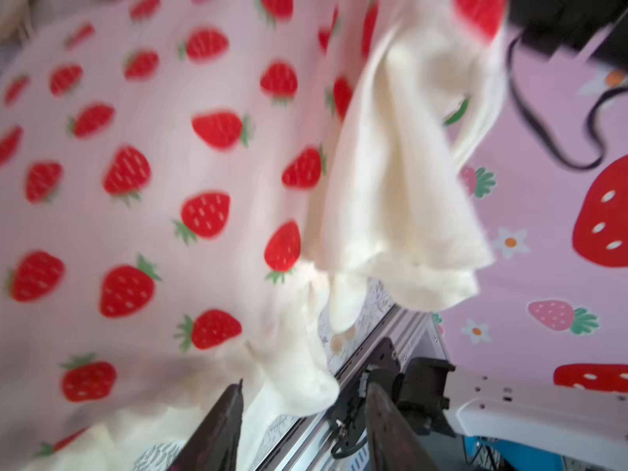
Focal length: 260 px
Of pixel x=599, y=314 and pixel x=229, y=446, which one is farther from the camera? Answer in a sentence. Pixel x=599, y=314 is the more distant one.
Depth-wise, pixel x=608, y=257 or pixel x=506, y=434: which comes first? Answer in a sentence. Pixel x=506, y=434 is nearer the lens.
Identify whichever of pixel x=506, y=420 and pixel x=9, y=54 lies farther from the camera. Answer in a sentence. Pixel x=506, y=420 is further.
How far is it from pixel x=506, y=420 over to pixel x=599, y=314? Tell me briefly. About 35.0 centimeters apart.
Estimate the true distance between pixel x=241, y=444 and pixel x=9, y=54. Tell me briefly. approx 34.6 centimeters
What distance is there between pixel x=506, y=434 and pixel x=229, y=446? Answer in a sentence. That's roughly 34.4 centimeters.
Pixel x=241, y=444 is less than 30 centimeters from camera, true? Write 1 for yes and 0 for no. 1
